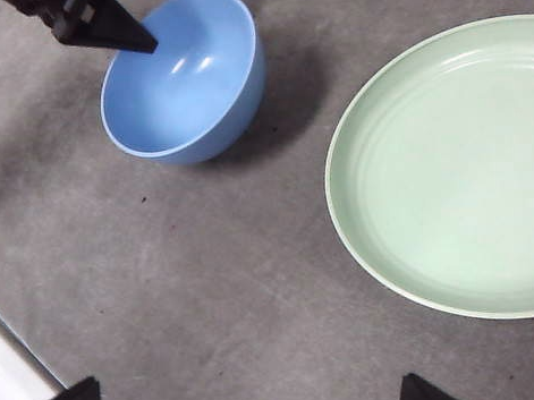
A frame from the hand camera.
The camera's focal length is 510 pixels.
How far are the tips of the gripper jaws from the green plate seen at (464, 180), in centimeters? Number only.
26.1

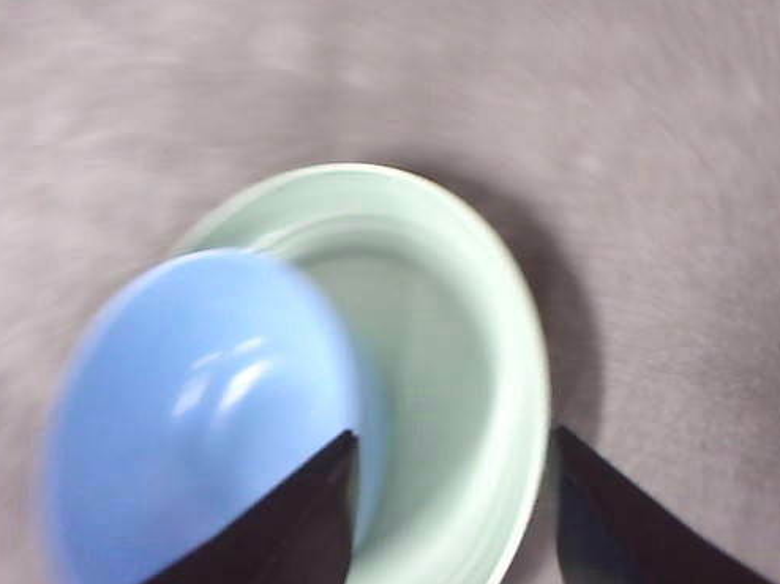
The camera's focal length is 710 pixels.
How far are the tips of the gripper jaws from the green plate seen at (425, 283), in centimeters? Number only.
15.8

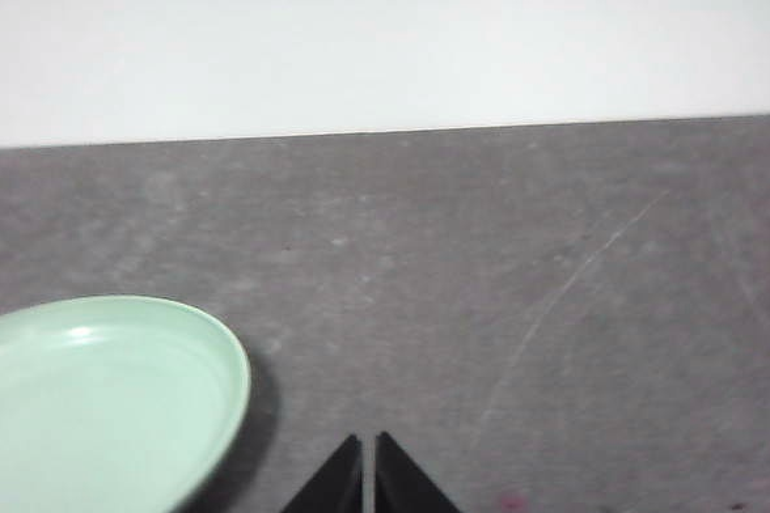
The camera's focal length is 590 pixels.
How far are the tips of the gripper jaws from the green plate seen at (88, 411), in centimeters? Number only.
24.6

